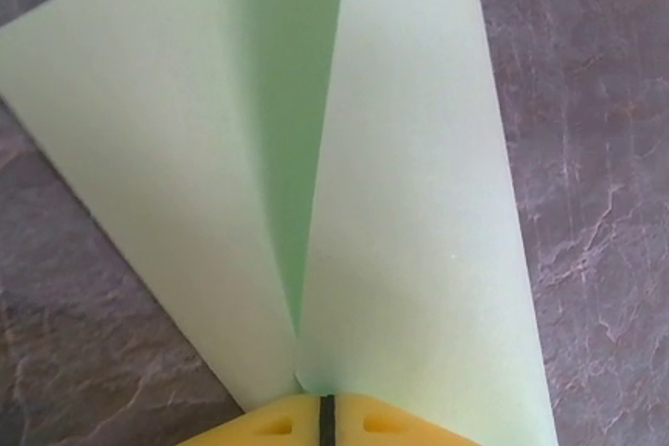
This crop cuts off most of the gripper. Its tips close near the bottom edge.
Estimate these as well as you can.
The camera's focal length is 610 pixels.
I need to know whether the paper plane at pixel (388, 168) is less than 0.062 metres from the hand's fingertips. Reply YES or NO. YES
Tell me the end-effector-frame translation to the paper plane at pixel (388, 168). right 0.010 metres, up 0.033 metres and forward 0.024 metres
